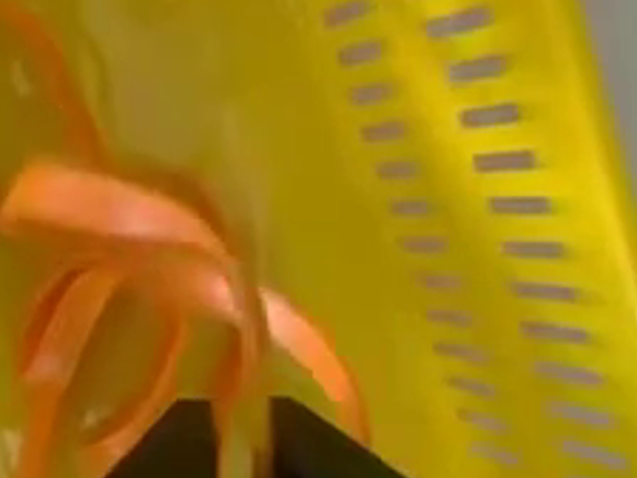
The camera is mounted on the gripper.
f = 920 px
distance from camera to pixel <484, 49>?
13.9 centimetres
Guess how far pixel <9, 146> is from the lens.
14.8 centimetres
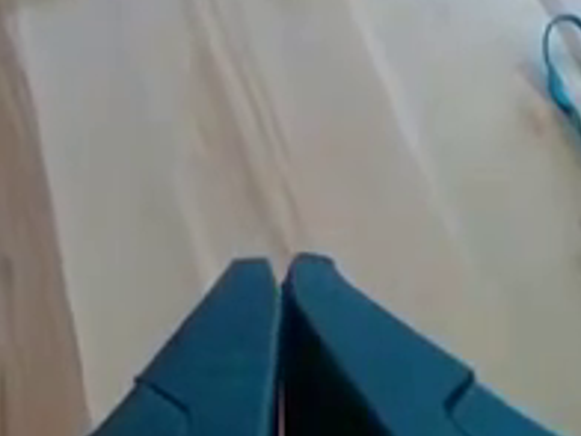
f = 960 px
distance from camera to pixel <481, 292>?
33.7 centimetres
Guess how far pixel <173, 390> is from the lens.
7.1 centimetres
